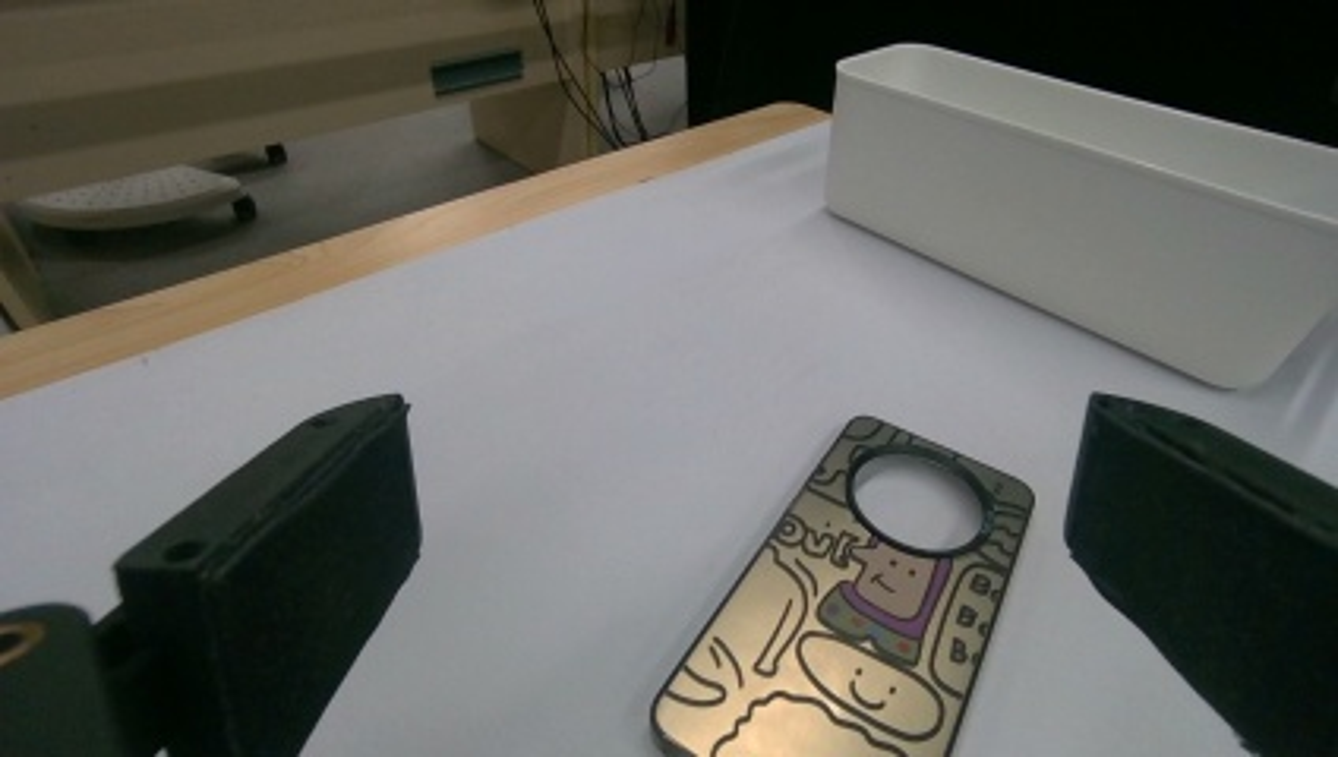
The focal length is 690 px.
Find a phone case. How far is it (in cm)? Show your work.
Position in the image: (859, 610)
Opposite edges: (742, 573), (977, 673)
Apparent size = √((977 − 742)² + (673 − 573)²) = 255 px
Real size ≈ 7.8 cm
Distance from the camera = focal length × real size ÷ apparent size = 690 × 7.8 ÷ 255 = 21.1 cm
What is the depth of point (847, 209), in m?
0.442
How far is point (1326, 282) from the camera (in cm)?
28.2
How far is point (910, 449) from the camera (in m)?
0.281
